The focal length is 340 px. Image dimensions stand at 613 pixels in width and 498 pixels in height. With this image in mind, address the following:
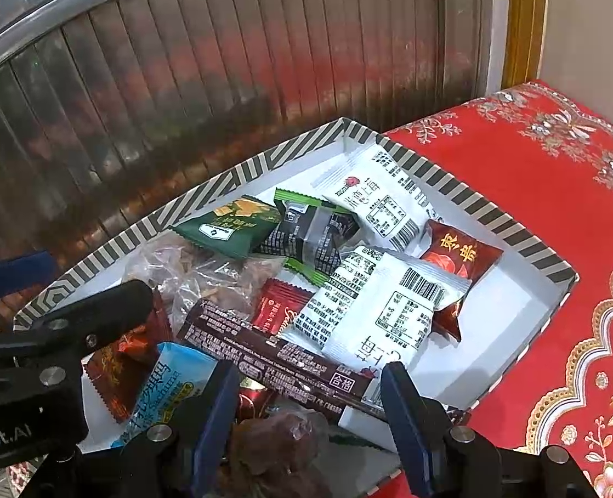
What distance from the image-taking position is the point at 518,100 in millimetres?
376

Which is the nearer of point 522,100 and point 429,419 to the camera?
point 429,419

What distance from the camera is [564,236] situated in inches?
8.33

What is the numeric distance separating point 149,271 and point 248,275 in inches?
2.53

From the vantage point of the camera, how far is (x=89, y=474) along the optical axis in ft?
0.18

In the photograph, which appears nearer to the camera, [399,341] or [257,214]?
[399,341]

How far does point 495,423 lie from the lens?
137 mm

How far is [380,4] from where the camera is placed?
28.5cm

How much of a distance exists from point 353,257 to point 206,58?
0.694 ft

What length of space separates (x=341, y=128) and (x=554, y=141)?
0.26 metres

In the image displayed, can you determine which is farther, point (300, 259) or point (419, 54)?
point (419, 54)

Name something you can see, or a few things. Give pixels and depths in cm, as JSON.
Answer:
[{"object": "long brown bar", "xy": [280, 359], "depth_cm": 13.8}]

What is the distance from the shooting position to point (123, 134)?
0.24 meters

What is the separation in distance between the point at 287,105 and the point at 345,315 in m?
0.24

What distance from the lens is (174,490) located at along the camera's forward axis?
5.4cm

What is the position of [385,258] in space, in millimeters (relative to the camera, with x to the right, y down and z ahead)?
(36, 4, 150)

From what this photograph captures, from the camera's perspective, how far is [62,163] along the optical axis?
215 millimetres

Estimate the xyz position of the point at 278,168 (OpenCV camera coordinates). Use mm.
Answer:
(-23, -66, 272)
